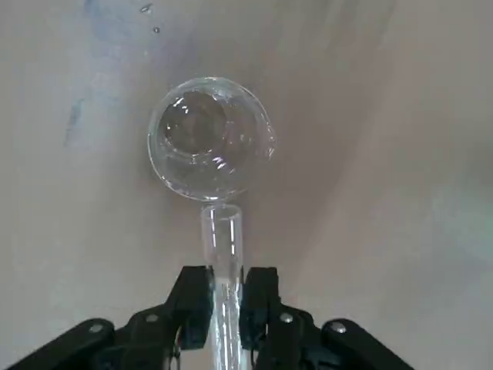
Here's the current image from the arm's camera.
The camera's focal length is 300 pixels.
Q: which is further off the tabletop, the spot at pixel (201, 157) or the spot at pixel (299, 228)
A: the spot at pixel (201, 157)
